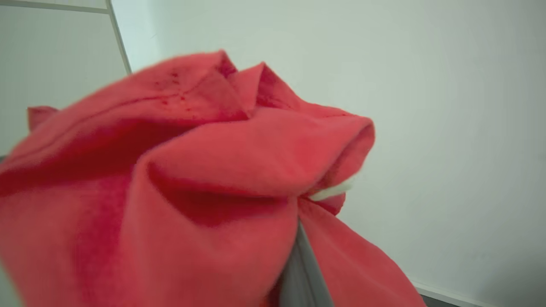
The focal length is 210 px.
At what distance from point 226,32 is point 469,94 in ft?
1.93

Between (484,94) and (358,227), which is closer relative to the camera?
(484,94)

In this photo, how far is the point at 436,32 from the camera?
33.7 cm

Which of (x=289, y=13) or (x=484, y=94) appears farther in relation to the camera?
(x=289, y=13)

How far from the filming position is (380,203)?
518 millimetres

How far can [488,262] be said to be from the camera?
1.390 ft

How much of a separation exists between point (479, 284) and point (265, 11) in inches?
32.26

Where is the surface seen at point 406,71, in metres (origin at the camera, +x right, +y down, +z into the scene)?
(0.255, -0.187, 0.384)

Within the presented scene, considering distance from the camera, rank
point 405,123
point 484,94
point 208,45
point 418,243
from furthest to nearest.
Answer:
1. point 208,45
2. point 418,243
3. point 405,123
4. point 484,94

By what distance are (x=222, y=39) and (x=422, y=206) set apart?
684mm

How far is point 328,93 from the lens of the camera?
48.6 cm

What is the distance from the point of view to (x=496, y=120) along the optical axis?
33.5 centimetres

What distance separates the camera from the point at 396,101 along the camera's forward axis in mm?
413

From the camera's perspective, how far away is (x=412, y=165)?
442 millimetres

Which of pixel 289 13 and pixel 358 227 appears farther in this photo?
pixel 358 227

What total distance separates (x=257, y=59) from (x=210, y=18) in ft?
0.66

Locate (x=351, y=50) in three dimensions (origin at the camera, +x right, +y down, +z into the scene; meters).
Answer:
(0.165, -0.247, 0.424)

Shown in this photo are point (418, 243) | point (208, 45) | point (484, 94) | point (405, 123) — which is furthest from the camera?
point (208, 45)

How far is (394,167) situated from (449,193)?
0.12 m

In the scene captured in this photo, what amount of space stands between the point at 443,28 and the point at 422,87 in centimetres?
9.6

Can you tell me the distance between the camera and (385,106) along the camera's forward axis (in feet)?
1.41

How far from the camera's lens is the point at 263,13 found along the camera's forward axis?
1.627 feet

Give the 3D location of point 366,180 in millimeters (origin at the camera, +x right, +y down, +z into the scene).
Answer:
(235, 26, 515)
